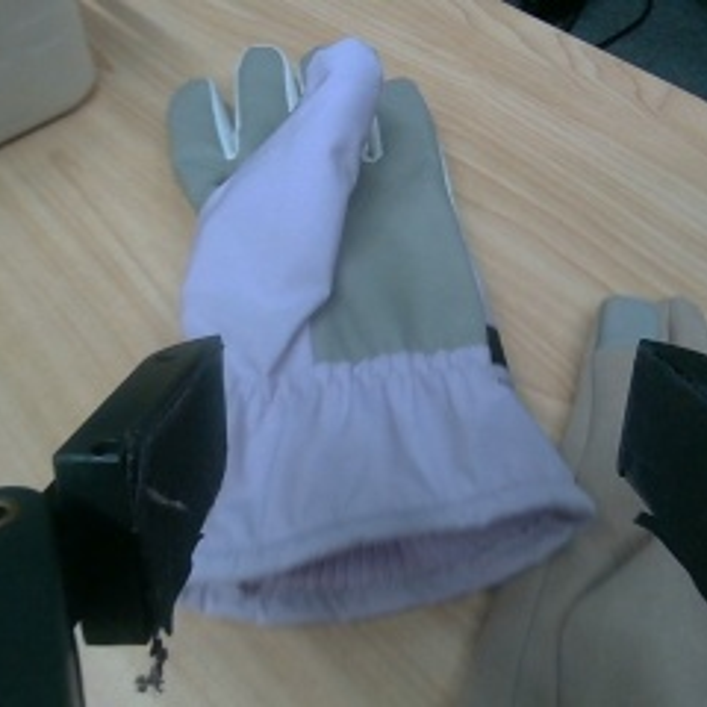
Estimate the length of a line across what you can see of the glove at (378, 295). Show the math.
Real span ≈ 18.2 cm
Endpoints: (371, 50), (389, 610)
Span in the image = sqrt((389 - 371)^2 + (610 - 50)^2) = 560 px
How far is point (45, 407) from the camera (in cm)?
21.6
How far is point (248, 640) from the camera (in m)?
0.177
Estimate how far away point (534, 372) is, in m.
0.226
